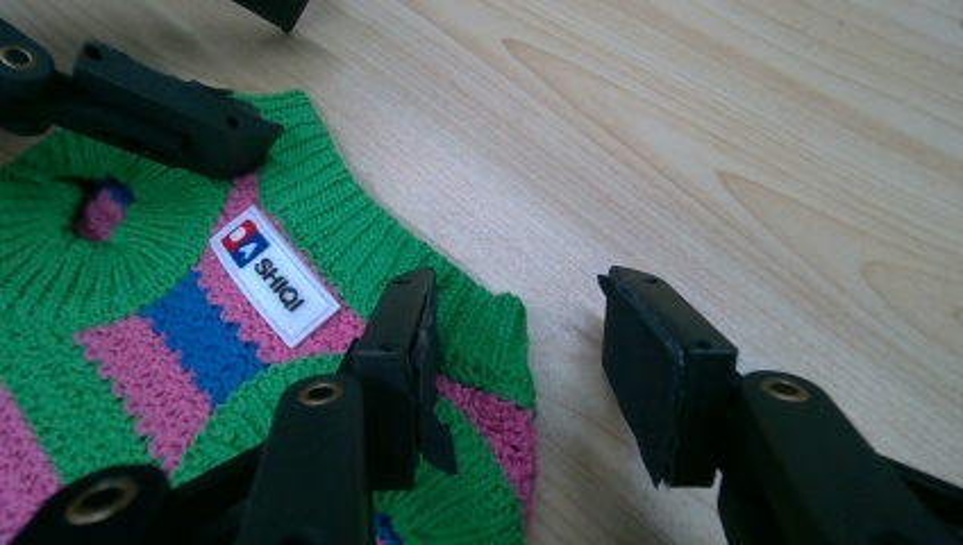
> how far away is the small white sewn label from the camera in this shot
About 102 mm from the camera.
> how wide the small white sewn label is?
Best guess: 14 mm.
